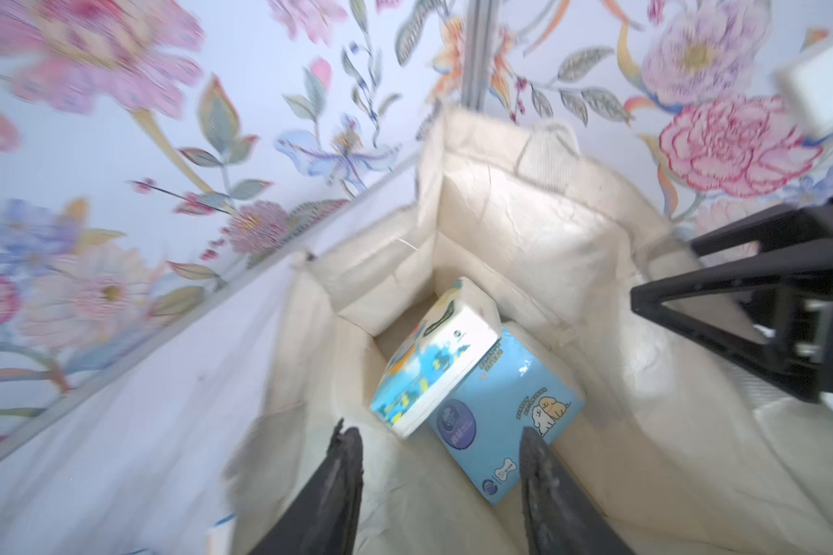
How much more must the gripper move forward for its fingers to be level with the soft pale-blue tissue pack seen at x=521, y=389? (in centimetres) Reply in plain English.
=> In the pointing direction, the distance still to close between the jaws and the soft pale-blue tissue pack seen at x=521, y=389 is 14.8 centimeters.
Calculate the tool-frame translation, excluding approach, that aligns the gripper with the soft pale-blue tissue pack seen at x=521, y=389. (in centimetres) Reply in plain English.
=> In the gripper's own frame, pointing the fingers straight at the soft pale-blue tissue pack seen at x=521, y=389 calls for a shift of 7.4 centimeters to the right and 13.5 centimeters down.
